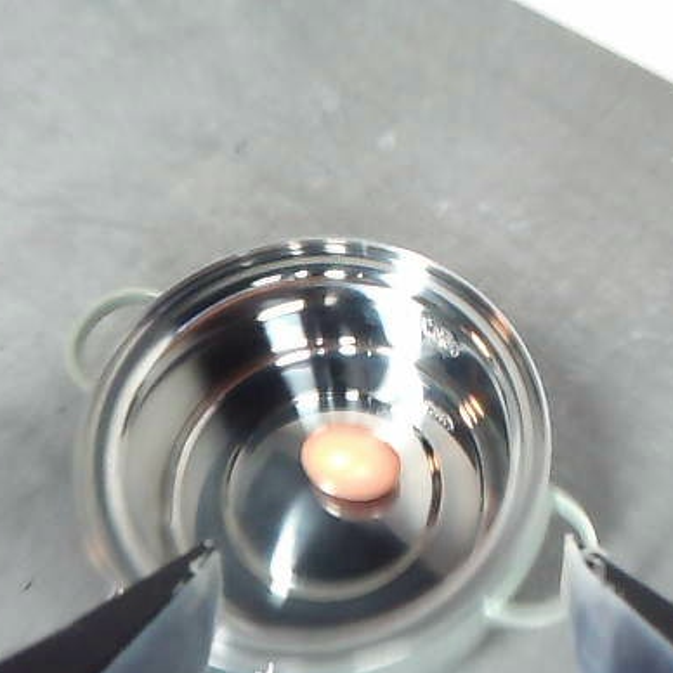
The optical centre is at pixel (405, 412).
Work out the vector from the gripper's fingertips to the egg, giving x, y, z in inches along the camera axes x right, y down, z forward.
[-1.2, 0.1, 11.8]
